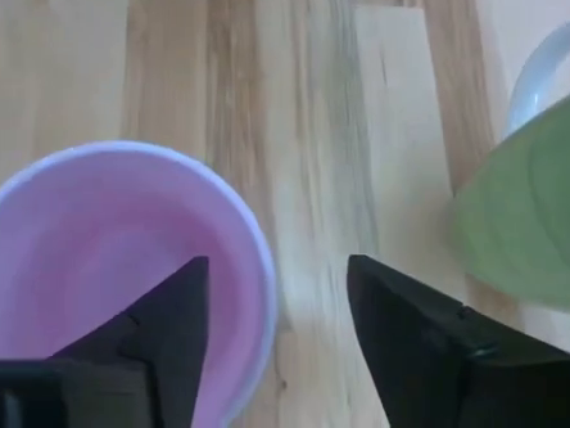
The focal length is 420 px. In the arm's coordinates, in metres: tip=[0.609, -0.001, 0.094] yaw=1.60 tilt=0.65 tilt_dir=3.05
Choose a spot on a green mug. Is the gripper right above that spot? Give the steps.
Green mug: pixel (552, 201)
Spot straight below the gripper: (243, 292)
Offset right in the picture ≈ 0.093 m
Offset up in the picture ≈ 0.024 m
Picture right, in the arm's axes = (cos(yaw), sin(yaw)) = (cos(1.60), sin(1.60)) = (-0.029, 1.000)
Picture up, in the arm's axes = (-sin(yaw), cos(yaw)) = (-1.000, -0.029)
Move = offset right × picture right + offset up × picture up = 0.093 × (-0.029, 1.000) + 0.024 × (-1.000, -0.029) = (-0.027, 0.092) m
Goal = tip + move = (0.609, -0.001) + (-0.027, 0.092) = (0.582, 0.091) m
Distance to move = √((-0.027)² + 0.092²) = 0.096 m
Lined up (within 0.02 m)? 0.096 ≥ 0.02, so no
